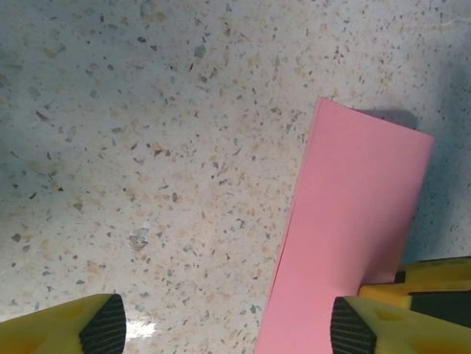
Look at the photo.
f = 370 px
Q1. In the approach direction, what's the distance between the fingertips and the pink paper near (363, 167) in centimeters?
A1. 11.7 centimetres

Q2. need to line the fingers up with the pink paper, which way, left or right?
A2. right

